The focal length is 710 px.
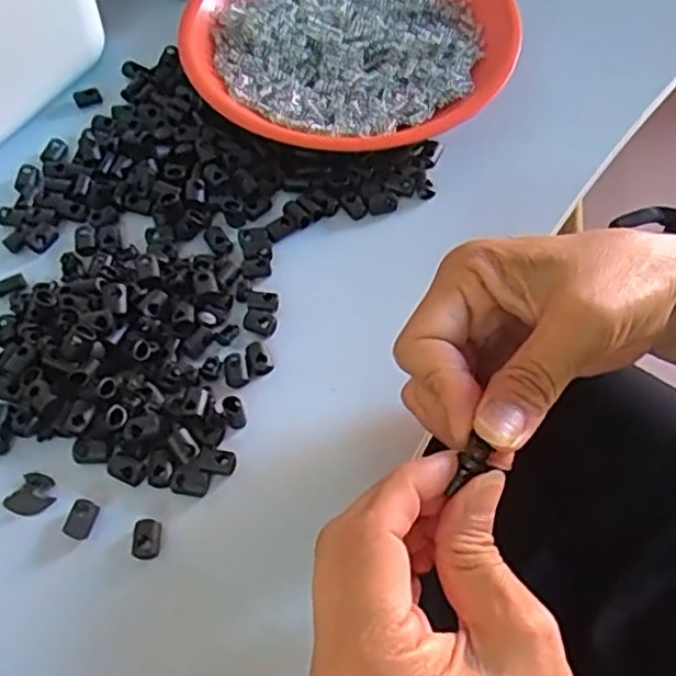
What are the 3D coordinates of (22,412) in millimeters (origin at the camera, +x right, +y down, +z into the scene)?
(-138, 32, 318)

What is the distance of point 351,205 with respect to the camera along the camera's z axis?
1.250 ft

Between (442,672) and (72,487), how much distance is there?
7.16 inches

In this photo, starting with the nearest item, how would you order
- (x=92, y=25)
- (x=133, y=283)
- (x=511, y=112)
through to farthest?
1. (x=133, y=283)
2. (x=92, y=25)
3. (x=511, y=112)

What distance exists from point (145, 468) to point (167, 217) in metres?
0.14

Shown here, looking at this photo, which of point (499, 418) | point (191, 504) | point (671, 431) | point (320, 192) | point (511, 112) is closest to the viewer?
point (499, 418)

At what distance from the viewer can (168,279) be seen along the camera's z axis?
35.2cm

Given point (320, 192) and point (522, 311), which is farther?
point (320, 192)

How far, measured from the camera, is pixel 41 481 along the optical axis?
31.0 cm

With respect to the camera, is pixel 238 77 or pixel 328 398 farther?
pixel 238 77

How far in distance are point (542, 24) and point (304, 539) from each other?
59.5cm

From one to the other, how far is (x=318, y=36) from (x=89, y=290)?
0.21 meters

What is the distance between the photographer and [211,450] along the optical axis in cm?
31.2

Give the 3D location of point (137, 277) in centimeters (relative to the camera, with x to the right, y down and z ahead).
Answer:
(-9.7, -2.9, 35.0)

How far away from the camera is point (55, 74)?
1.379 feet

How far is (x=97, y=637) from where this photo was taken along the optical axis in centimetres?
28.0

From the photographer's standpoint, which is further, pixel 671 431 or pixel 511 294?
pixel 671 431

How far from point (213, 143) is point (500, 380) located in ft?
0.75

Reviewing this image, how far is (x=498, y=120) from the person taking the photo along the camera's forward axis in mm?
782

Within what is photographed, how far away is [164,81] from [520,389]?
0.30 m

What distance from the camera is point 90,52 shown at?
0.43 m

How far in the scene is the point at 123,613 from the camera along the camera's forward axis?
0.28 metres

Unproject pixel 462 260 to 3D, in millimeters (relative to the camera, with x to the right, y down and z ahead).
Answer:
(47, -29, 269)
